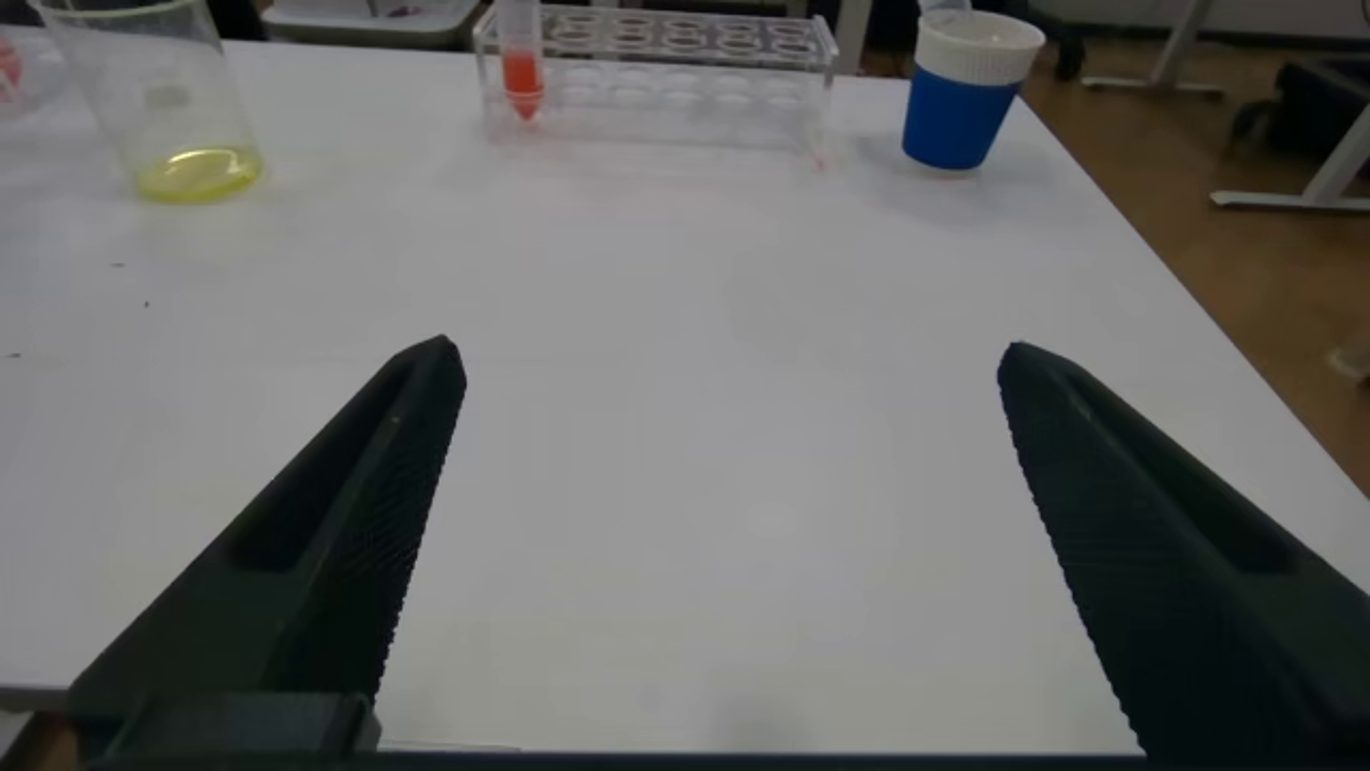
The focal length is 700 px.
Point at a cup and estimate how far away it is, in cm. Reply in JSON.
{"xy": [977, 50], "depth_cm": 41.8}
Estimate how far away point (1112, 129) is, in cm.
240.5
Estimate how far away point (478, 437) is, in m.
0.30
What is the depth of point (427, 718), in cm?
21.4
